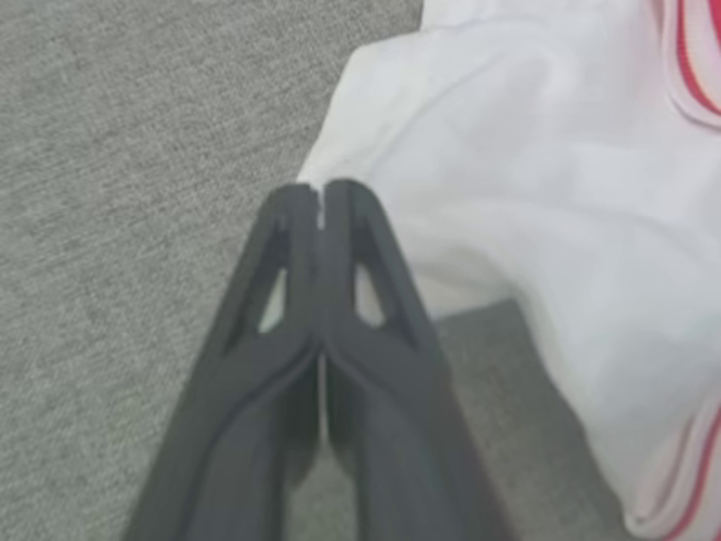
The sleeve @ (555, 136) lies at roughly 14.7 cm from the camera.
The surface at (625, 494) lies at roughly 14.9 cm from the camera.
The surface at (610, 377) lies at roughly 13.1 cm from the camera.
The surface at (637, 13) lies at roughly 17.8 cm from the camera.
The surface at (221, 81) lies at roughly 18.9 cm from the camera.
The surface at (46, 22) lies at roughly 19.4 cm from the camera.
